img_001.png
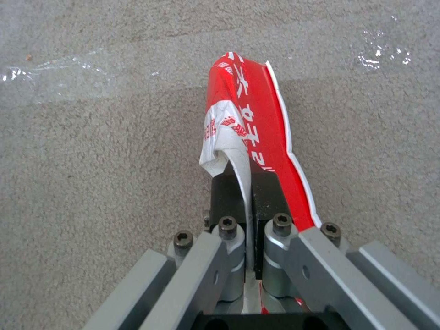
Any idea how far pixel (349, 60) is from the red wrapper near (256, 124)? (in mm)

Around 107 mm.

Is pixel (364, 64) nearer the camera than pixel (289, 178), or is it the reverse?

Pixel (289, 178) is closest.

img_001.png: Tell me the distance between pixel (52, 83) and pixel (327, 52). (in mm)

About 259 mm.

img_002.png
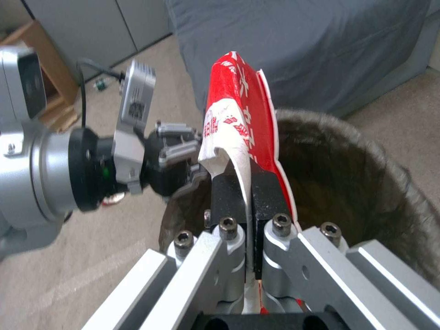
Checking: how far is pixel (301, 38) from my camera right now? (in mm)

Estimated at 593 mm.

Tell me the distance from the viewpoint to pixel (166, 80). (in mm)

Estimated at 1456 mm.

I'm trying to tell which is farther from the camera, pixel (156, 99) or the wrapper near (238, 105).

Pixel (156, 99) lies farther out.

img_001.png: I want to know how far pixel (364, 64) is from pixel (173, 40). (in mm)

~170 mm

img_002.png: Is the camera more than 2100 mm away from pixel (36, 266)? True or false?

false

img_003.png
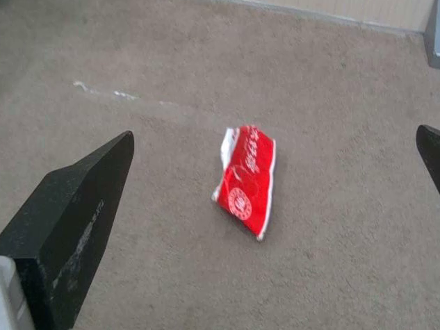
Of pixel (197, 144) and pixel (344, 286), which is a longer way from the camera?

Pixel (197, 144) is farther.

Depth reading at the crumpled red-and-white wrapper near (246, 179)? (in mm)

I'd say 540 mm.

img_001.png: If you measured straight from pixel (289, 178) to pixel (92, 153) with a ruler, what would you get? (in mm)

About 165 mm.

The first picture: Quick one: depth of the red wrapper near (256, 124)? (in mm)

I'd say 147 mm.

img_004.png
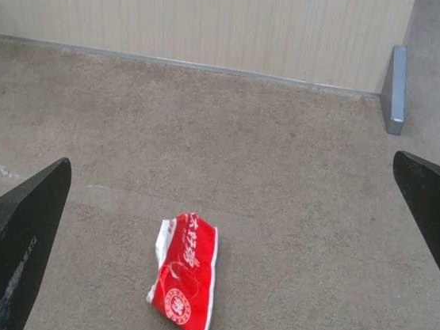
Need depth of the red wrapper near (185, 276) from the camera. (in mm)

Roughly 552 mm.

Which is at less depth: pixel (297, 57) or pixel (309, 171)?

Pixel (309, 171) is closer.

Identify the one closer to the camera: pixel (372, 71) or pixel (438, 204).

Pixel (438, 204) is closer to the camera.

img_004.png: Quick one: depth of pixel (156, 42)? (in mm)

1003 mm, roughly.

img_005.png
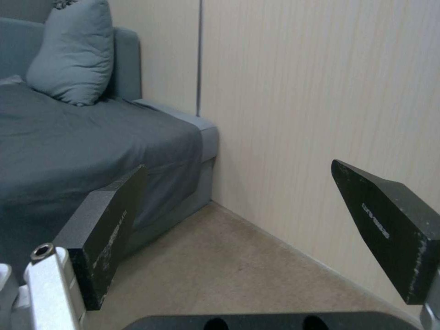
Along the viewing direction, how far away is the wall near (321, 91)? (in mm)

The camera is 687 mm from the wall near (321, 91).

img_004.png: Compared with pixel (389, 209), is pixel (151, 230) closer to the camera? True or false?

true

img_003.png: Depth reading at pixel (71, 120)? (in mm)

About 669 mm.

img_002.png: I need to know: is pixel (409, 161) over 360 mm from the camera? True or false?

true

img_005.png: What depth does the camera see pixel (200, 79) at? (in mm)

It's 962 mm away.

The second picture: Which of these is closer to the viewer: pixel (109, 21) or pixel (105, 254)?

It's pixel (105, 254).

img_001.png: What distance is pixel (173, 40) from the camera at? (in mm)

211 mm.

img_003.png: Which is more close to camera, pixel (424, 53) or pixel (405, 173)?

Pixel (405, 173), it seems.

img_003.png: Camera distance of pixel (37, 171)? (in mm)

I'd say 593 mm.

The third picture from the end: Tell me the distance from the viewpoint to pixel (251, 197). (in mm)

It's 527 mm away.

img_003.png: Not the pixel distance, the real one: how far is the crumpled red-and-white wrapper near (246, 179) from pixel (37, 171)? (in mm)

Roughly 352 mm in a straight line.

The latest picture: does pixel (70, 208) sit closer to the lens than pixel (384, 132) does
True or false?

true

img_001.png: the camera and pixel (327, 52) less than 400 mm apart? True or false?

true

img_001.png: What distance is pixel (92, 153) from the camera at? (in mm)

Maybe 194 mm.

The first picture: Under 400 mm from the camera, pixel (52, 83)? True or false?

true

